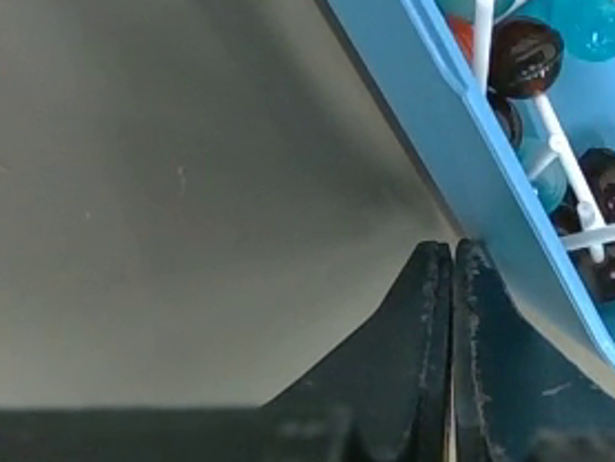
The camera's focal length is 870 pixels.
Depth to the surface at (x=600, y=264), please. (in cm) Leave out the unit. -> 14.4
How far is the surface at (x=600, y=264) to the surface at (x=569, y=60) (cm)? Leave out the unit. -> 3.6
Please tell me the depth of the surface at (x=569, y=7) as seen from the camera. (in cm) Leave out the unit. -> 13.8
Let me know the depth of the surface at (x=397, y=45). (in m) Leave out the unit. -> 0.112
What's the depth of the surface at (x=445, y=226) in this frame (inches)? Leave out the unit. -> 6.3
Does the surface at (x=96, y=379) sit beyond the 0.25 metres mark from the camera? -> no
